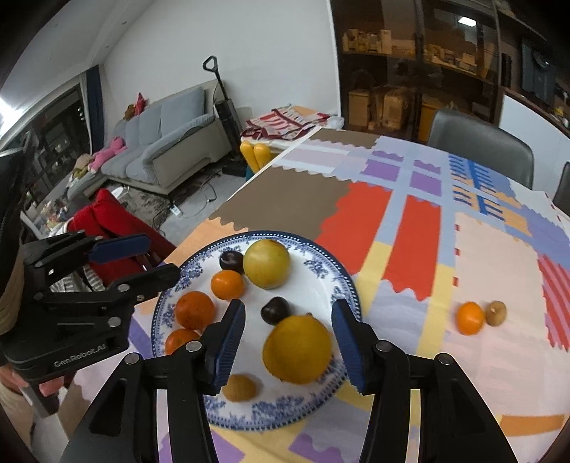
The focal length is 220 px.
### Which has the larger depth value, the brown kiwi at pixel 239,387 or the spot at pixel 158,328?
The spot at pixel 158,328

### Which has the larger depth value, the patchwork cloth at pixel 409,220 or the large yellow-orange fruit at pixel 298,349?
The patchwork cloth

### Which has the larger depth value, the yellow-green fruit at pixel 266,264 or the spot at pixel 242,414?
The yellow-green fruit at pixel 266,264

### Which has the larger depth value, the blue-and-white plate at pixel 320,264 or the spot at pixel 118,208?
The spot at pixel 118,208

### Which has the larger depth value, the spot at pixel 283,362 or the spot at pixel 366,173?
The spot at pixel 366,173

### Which has the larger depth value, the spot at pixel 278,376 or the spot at pixel 226,171?
The spot at pixel 226,171

### Any idea how far the large yellow-orange fruit at pixel 298,349 is from the spot at pixel 118,208?
45.8 centimeters

